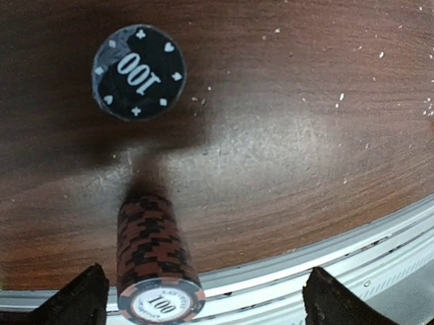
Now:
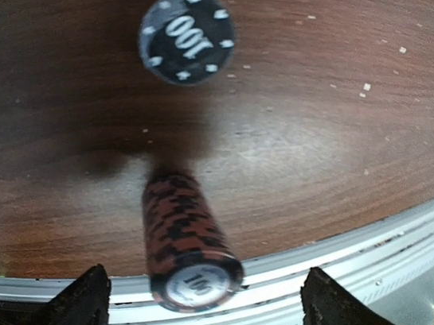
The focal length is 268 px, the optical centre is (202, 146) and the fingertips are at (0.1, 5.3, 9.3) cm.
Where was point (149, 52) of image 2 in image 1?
[100, 92]
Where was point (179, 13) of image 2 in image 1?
[125, 52]
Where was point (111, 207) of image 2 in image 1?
[91, 226]
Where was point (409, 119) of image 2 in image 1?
[391, 125]
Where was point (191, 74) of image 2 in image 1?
[143, 109]
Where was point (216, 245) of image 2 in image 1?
[174, 270]
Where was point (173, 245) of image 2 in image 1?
[135, 270]
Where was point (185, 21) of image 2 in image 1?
[133, 58]
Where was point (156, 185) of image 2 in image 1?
[128, 207]
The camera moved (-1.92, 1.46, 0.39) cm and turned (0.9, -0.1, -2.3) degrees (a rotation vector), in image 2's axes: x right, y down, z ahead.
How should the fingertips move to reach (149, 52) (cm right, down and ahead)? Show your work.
Same point in image 1: (100, 92)
Lens distortion: small
With the camera's turn undone = (100, 92) rotated by (-0.9, 0.1, 2.3) degrees = (103, 92)
Parallax in x = 103 − 149 = -46 px
Pixels from centre = 103 − 202 = -99 px
Depth = (focal length × move right − pixels from centre × move ahead) ÷ parallax = (268 × (-1.92) − (-99) × 0.39) ÷ (-46) = (-514.56 − (-38.61)) ÷ (-46) = -475.95 ÷ (-46) = 10.3 cm
Right of the camera ≈ -2.2 cm
Down from the camera ≈ -3.8 cm
From the fingertips = (right, down, depth) − fingertips = (-2.2, -3.8, 10.3) − (0.1, 5.3, 9.3) = (-2.3, -9.1, 1.0) cm
Between the fingers? no
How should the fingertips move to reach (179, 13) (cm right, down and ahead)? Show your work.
Same point in image 1: (125, 52)
Lens distortion: too large to triangulate
Depth by eye ≈ 9.6 cm
Right of the camera ≈ -0.9 cm
Down from the camera ≈ -5.2 cm
From the fingertips = (right, down, depth) − fingertips = (-0.9, -5.2, 9.6) − (0.1, 5.3, 9.3) = (-1.0, -10.5, 0.3) cm
Between the fingers? no
